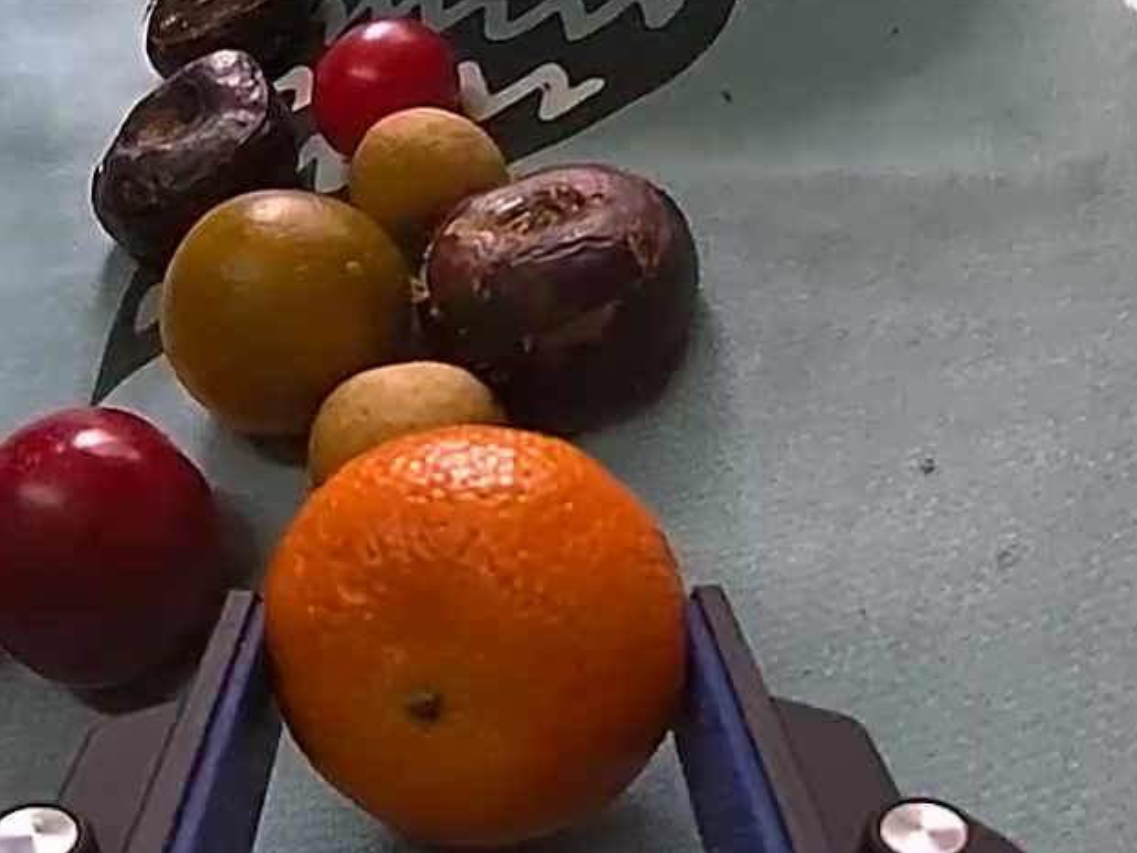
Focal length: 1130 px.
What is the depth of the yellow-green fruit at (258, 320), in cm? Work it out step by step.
True size ≈ 3.8 cm
Endpoints: (182, 383), (375, 224)
Size in the image = sqrt((375 - 182)^2 + (383 - 224)^2) = 250 px
Depth = focal length * true size / size in the image = 1130 * 3.8 / 250 = 17.2 cm
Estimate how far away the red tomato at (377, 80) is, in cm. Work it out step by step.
True size ≈ 2.8 cm
Endpoints: (314, 104), (453, 52)
Size in the image = sqrt((453 - 314)^2 + (104 - 52)^2) = 148 px
Depth = focal length * true size / size in the image = 1130 * 2.8 / 148 = 21.4 cm
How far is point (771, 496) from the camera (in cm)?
14.5
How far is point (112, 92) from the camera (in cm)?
27.8
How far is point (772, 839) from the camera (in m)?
0.08
